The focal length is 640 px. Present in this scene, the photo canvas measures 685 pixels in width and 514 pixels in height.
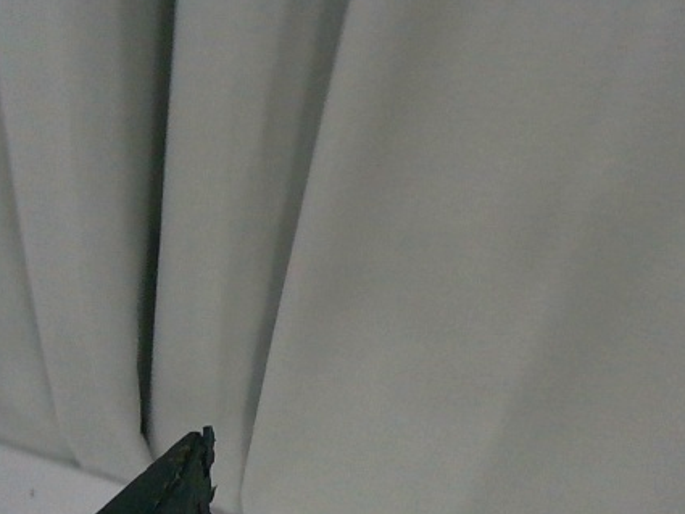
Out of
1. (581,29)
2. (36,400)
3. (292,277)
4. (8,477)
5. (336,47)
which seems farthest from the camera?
(8,477)

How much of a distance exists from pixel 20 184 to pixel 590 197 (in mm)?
267

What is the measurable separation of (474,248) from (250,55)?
12.3 cm

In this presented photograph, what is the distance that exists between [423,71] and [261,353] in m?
0.18

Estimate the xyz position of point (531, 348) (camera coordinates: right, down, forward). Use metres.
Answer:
(0.091, 0.044, 0.300)

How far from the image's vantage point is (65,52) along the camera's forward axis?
0.28m

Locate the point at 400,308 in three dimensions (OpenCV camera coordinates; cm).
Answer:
(2.8, 2.5, 30.9)

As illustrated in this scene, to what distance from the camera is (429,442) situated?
1.159 feet

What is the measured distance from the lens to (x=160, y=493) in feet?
0.27

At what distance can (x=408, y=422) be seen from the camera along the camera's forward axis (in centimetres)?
34.9

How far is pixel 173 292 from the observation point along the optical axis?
0.34 meters

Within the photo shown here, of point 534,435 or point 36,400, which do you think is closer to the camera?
point 534,435

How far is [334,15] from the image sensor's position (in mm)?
259

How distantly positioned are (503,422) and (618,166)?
15.0cm

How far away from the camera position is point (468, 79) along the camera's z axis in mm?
247

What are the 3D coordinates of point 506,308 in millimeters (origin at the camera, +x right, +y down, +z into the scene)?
(77, 24, 293)

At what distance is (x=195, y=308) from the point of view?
0.34 m

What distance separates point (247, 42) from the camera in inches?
10.22

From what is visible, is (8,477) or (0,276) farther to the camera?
(8,477)

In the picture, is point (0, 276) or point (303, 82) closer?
point (303, 82)

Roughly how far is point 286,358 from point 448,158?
0.477 feet

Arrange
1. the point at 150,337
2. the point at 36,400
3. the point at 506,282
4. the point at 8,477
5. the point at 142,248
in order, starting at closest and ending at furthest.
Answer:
the point at 506,282, the point at 142,248, the point at 150,337, the point at 36,400, the point at 8,477

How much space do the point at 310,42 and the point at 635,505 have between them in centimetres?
28.9
